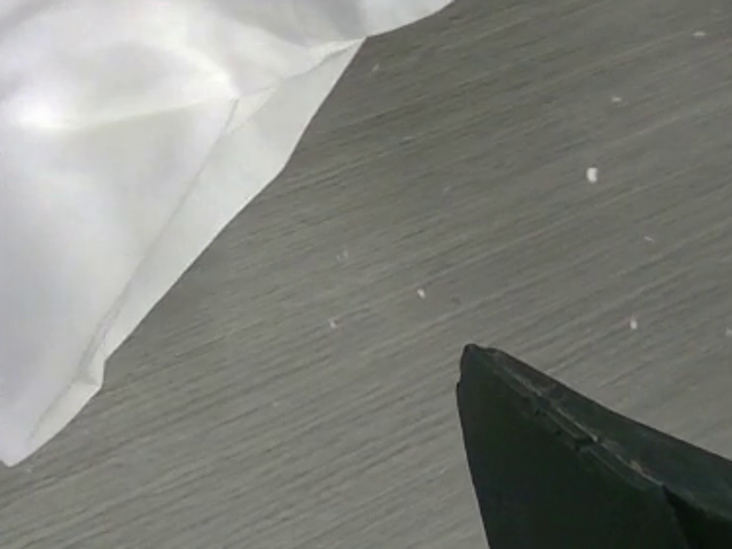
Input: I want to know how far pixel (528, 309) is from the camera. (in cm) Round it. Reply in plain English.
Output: The camera sees pixel (528, 309) at a depth of 32 cm.
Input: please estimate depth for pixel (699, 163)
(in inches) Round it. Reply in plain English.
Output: Pixel (699, 163) sits 14 in from the camera.
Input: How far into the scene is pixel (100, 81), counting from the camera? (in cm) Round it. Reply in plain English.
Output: Along the camera's viewing axis, pixel (100, 81) is 24 cm out.
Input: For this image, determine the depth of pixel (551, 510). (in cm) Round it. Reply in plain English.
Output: In camera coordinates, pixel (551, 510) has a depth of 11 cm.
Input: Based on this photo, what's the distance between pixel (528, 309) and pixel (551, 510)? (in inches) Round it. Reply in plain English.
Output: distance from pixel (528, 309) to pixel (551, 510) is roughly 8 in
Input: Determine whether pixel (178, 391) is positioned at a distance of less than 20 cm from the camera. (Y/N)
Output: N.
